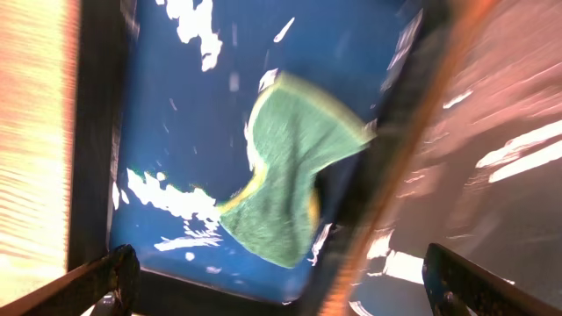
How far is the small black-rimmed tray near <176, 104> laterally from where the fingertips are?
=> left: 72 millimeters
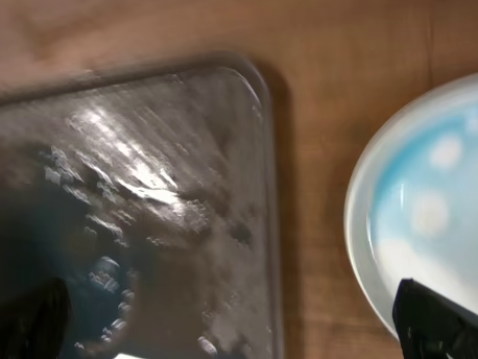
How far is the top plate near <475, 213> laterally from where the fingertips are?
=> right: 158 millimeters
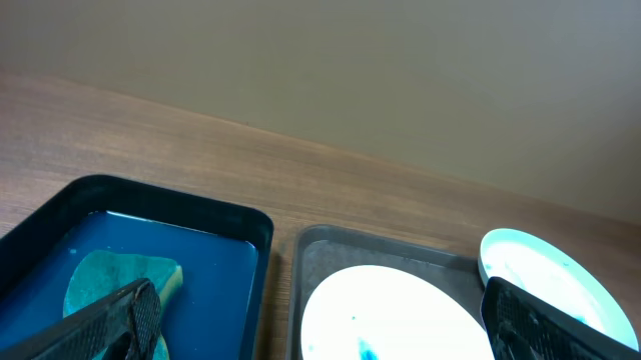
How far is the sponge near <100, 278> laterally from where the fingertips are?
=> left: 156 millimeters
